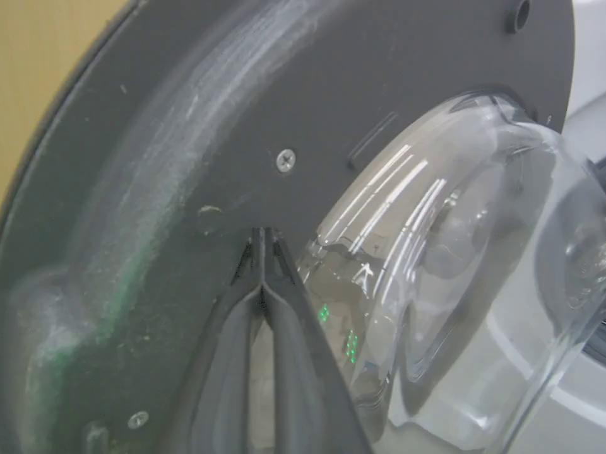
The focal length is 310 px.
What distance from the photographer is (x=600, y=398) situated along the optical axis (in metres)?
0.447

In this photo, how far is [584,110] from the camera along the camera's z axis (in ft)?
1.142

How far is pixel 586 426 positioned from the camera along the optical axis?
1.488ft

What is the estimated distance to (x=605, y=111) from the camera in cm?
34.2

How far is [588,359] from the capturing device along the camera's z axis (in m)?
0.439

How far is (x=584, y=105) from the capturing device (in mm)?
345
